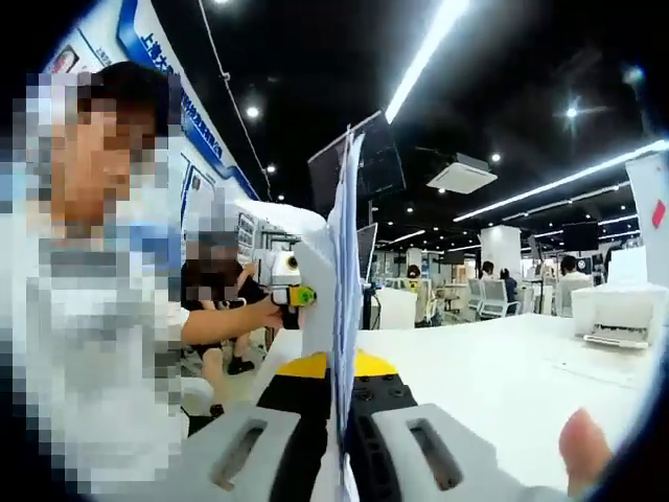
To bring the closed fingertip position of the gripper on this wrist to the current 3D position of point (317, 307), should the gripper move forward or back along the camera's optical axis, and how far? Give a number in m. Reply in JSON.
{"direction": "forward", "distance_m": 0.158}

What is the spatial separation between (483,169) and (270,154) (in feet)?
11.393

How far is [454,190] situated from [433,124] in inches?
60.92

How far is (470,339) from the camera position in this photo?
53.5 cm

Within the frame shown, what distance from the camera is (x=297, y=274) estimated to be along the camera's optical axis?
0.368 m

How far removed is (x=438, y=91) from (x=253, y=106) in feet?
7.241

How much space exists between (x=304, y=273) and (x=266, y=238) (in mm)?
5249

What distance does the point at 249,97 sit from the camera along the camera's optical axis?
1.999 m

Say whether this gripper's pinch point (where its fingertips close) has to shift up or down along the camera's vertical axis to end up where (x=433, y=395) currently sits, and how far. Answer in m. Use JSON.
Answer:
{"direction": "down", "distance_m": 0.163}

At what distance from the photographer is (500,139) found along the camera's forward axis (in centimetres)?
216.7

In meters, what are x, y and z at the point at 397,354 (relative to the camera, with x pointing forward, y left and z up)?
(0.467, -0.146, -0.235)

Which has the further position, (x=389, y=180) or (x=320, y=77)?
(x=320, y=77)

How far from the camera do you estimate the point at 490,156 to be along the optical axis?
261.2cm

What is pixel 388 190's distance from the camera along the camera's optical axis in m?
0.824

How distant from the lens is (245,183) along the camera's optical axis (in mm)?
3547

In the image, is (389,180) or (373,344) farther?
(389,180)

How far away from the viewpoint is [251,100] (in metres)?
2.064

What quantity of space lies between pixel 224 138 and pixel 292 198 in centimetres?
267.0

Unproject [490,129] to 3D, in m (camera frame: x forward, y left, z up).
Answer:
(2.049, -2.084, 1.686)

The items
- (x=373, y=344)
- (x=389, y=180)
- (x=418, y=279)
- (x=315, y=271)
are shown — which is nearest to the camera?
(x=315, y=271)

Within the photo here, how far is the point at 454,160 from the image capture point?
2.661 metres

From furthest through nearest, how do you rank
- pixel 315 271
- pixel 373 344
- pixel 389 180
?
pixel 389 180
pixel 373 344
pixel 315 271

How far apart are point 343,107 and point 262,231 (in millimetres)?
3600

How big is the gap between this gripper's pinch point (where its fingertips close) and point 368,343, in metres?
0.471

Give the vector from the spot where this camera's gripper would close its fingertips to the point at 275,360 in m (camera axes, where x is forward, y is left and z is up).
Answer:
(0.272, 0.134, -0.161)

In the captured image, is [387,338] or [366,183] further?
[366,183]

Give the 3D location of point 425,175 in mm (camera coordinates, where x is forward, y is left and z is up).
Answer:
(3537, -1615, 1421)
